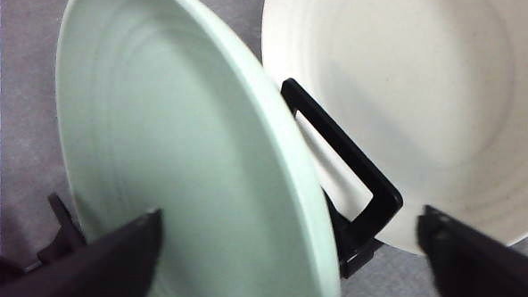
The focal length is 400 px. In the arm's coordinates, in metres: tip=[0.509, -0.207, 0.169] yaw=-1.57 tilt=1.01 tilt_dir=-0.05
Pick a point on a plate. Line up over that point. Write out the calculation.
Plate: at (424, 33)
Spot straight below the gripper: (291, 220)
Offset right in the picture ≈ 0.073 m
Offset up in the picture ≈ 0.117 m
Picture right, in the arm's axes = (cos(yaw), sin(yaw)) = (cos(-1.57), sin(-1.57)) = (0.001, -1.000)
Picture up, in the arm's axes = (-sin(yaw), cos(yaw)) = (1.000, 0.001)
Move = offset right · picture right + offset up · picture up = 0.073 · (0.001, -1.000) + 0.117 · (1.000, 0.001) = (0.117, -0.073) m
Target = tip + move = (0.509, -0.207) + (0.117, -0.073) = (0.626, -0.280) m
Length of the move = √(0.117² + (-0.073)²) = 0.138 m
Lined up already (within 0.02 m)? 0.138 ≥ 0.02, so no
